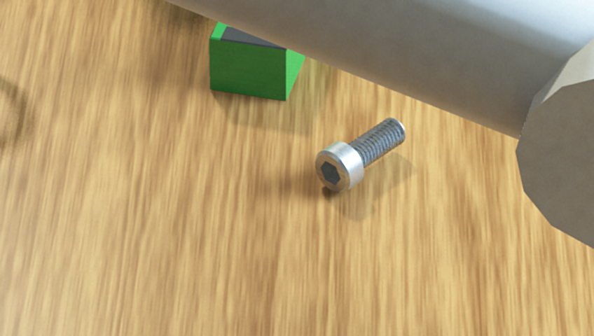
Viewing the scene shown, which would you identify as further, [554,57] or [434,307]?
[434,307]

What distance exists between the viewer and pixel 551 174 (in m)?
0.989

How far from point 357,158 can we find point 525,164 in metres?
0.346

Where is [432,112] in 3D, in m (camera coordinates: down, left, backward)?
(-0.030, -0.074, -1.399)

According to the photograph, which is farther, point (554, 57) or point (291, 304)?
point (291, 304)

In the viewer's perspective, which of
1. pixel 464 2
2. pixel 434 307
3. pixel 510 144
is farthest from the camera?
pixel 510 144

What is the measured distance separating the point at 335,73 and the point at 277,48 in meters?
0.055

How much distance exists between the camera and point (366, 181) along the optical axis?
1.349 metres

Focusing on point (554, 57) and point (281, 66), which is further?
point (281, 66)

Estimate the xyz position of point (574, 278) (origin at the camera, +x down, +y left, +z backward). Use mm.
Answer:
(56, -140, -1287)

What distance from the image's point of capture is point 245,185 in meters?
1.346

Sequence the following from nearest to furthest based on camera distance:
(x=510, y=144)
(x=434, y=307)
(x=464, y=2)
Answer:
(x=464, y=2)
(x=434, y=307)
(x=510, y=144)

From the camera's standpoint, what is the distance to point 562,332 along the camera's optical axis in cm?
125.5

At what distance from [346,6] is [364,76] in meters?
0.038

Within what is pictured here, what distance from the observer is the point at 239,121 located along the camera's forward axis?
139.1cm

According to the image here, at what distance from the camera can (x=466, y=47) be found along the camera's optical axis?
98.0 centimetres

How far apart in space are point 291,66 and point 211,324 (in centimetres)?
20.1

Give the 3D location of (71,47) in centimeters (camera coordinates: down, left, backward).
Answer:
(-6.8, 12.7, -144.6)

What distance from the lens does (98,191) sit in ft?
4.399

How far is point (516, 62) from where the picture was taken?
3.215 feet

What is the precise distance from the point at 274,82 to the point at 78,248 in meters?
0.163

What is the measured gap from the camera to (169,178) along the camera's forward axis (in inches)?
53.17

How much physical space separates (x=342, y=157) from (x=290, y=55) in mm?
94
